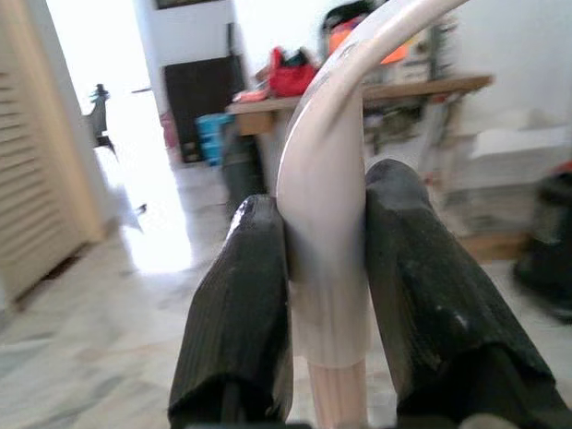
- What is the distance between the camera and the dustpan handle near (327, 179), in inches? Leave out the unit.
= 3.0
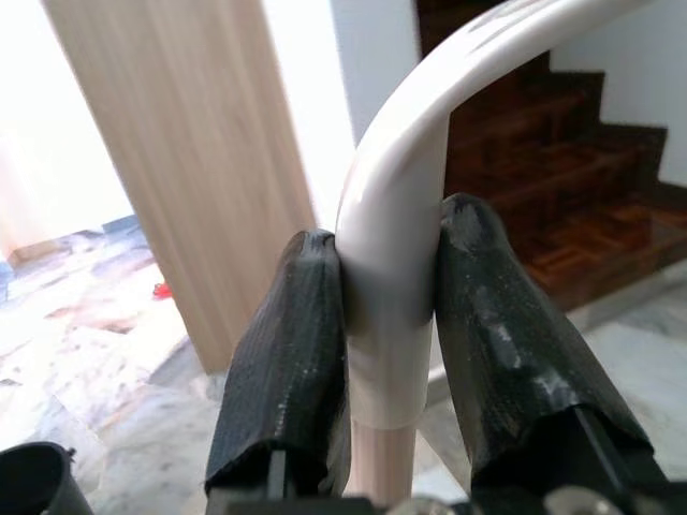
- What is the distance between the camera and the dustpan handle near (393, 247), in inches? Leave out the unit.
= 3.1
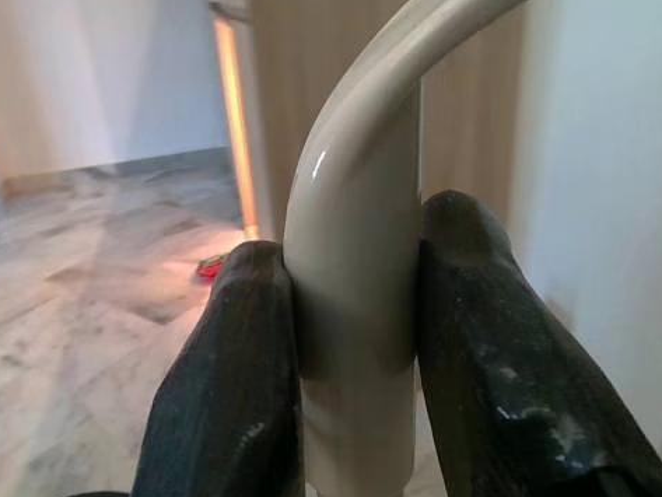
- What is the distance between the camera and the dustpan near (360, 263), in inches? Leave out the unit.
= 3.1
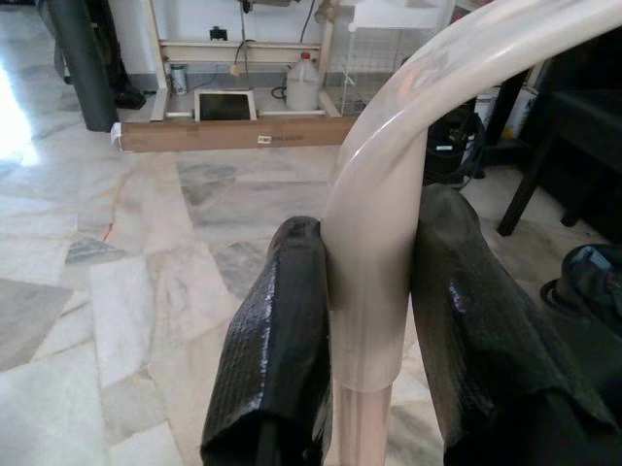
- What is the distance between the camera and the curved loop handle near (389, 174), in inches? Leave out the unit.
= 2.8
